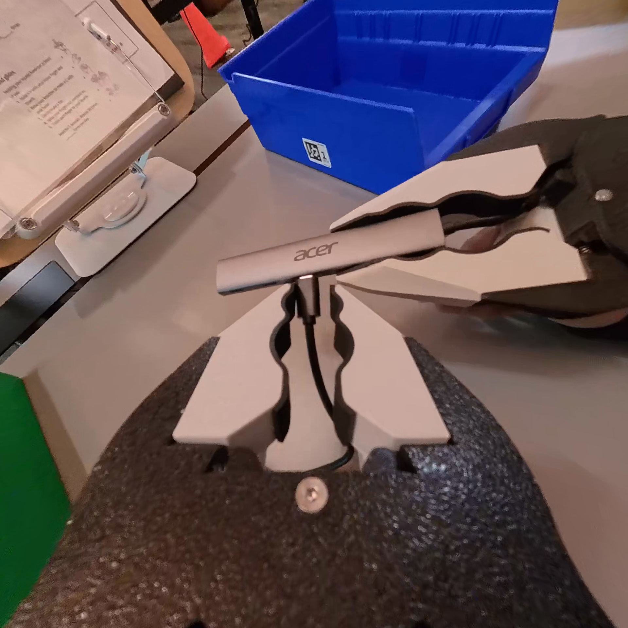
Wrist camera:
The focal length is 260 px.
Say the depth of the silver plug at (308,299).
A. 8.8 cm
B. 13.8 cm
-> B.
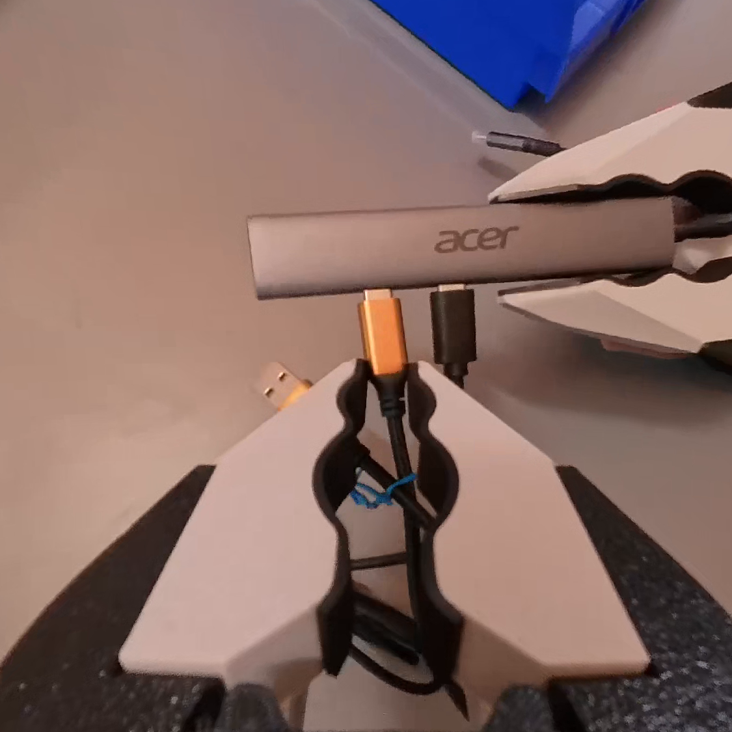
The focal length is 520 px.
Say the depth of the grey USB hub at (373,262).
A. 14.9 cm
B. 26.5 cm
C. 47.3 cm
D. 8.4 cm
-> A.
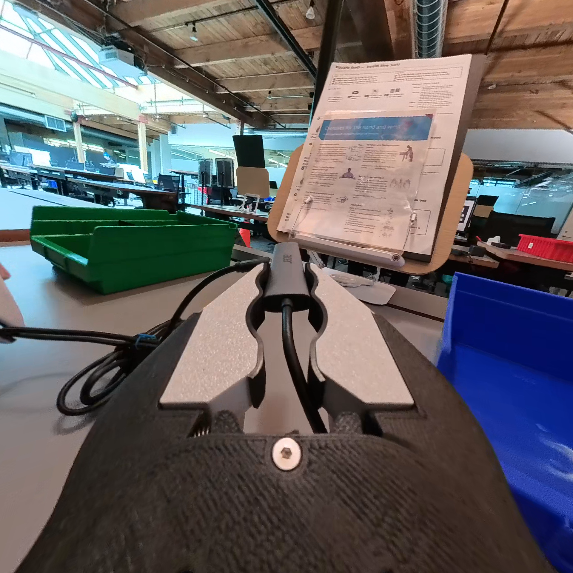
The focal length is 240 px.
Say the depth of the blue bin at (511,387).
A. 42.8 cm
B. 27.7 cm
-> B.
